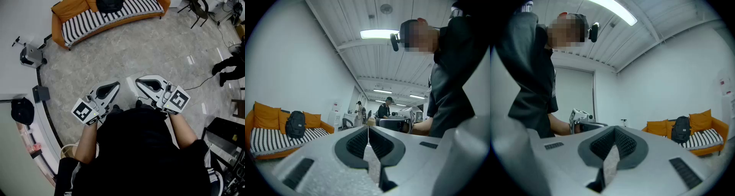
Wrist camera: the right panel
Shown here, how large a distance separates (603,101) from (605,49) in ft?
5.23

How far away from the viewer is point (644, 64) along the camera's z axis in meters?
1.58

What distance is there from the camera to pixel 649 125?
1.22 m

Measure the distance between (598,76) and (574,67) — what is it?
888 millimetres

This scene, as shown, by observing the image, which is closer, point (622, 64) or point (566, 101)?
point (566, 101)

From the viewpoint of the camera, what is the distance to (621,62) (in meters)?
2.08

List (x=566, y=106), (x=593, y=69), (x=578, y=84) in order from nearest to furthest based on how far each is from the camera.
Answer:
(x=566, y=106)
(x=578, y=84)
(x=593, y=69)

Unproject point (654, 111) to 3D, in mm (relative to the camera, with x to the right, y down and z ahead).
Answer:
(1038, 363, 1288)

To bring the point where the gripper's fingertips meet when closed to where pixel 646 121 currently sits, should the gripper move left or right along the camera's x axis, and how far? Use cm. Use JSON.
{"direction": "right", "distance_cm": 88.0}

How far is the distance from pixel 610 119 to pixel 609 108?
34.3 cm

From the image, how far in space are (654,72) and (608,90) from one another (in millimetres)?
1506

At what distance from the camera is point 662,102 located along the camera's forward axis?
1178 millimetres

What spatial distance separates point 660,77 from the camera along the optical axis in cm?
122.9

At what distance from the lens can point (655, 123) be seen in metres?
1.11

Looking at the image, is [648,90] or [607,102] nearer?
[648,90]

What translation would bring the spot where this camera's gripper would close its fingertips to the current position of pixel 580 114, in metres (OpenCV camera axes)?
(-0.135, 0.018, 0.112)

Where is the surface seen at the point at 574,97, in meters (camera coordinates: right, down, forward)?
(-1.135, 0.000, 1.460)

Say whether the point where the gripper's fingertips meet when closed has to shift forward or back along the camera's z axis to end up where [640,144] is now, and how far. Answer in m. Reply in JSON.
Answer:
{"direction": "back", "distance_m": 0.053}

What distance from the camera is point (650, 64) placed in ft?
4.62

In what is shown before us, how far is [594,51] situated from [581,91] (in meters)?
1.29

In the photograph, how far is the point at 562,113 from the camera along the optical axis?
46.45 inches

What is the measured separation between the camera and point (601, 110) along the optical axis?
63.81 inches

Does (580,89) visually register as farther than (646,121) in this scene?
Yes

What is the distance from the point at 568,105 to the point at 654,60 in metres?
2.76

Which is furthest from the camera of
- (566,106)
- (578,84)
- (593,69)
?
(593,69)

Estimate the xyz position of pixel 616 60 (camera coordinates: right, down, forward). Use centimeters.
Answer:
(9.9, -139.8, 195.8)

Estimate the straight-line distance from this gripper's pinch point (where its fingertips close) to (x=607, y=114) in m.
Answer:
1.66
